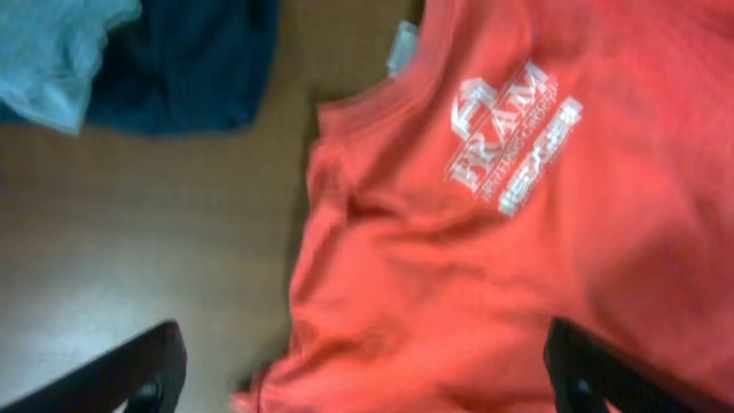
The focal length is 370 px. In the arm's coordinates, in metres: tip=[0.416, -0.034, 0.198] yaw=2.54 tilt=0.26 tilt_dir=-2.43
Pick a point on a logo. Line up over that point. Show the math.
Logo: pixel (510, 138)
Going straight down, the gripper lands at: (350, 198)
Offset right in the image: about 0.124 m
Offset up in the image: about 0.045 m
Image right, in the arm's axes = (cos(yaw), sin(yaw)) = (cos(2.54), sin(2.54)) = (-0.824, 0.566)
Image up, in the arm's axes = (-sin(yaw), cos(yaw)) = (-0.566, -0.824)
Move = offset right * image right + offset up * image up = 0.124 * (-0.824, 0.566) + 0.045 * (-0.566, -0.824) = (-0.128, 0.033) m
Goal = tip + move = (0.416, -0.034) + (-0.128, 0.033) = (0.288, -0.001) m
Distance to move = sqrt((-0.128)^2 + 0.033^2) = 0.132 m
Lined up before the move (within 0.02 m)? 0.132 >= 0.02, so no
